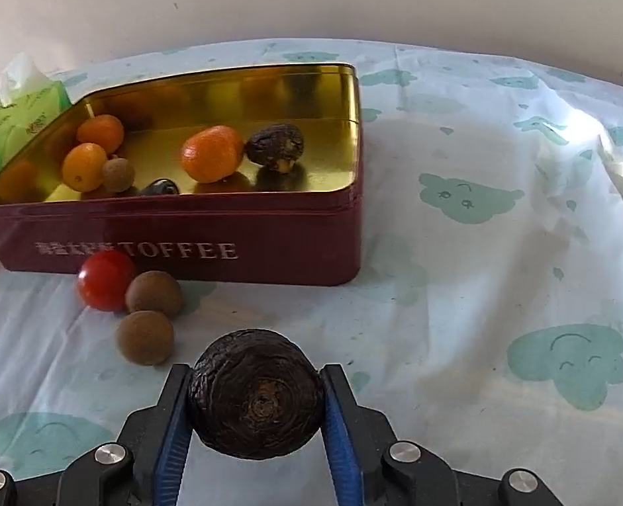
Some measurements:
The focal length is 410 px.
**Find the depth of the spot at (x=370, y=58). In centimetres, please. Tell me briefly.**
Along the camera's viewing axis, the spot at (x=370, y=58) is 44.1 centimetres out.

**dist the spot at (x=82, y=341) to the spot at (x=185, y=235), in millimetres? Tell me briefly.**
The spot at (x=185, y=235) lies at a distance from the spot at (x=82, y=341) of about 74 millimetres.

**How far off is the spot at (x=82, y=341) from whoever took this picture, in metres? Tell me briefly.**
In camera coordinates, the spot at (x=82, y=341) has a depth of 0.171 metres.

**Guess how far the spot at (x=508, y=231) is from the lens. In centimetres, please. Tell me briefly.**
The estimated depth of the spot at (x=508, y=231) from the camera is 20.2 centimetres.

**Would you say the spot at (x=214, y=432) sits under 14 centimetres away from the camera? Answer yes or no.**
yes

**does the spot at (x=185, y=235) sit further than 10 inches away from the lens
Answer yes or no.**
no

